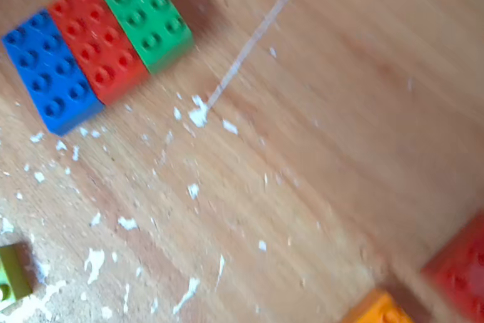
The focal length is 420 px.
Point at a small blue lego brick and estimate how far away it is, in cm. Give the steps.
Position in the image: (55, 82)
Edge pixels: (21, 24), (79, 123)
Apparent size = √((79 - 21)² + (123 - 24)²) = 115 px
True size ≈ 6.6 cm
Depth = focal length × true size / apparent size = 420 × 6.6 / 115 = 24.1 cm
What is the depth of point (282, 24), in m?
0.272
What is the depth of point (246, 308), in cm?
24.3
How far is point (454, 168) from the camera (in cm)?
24.3
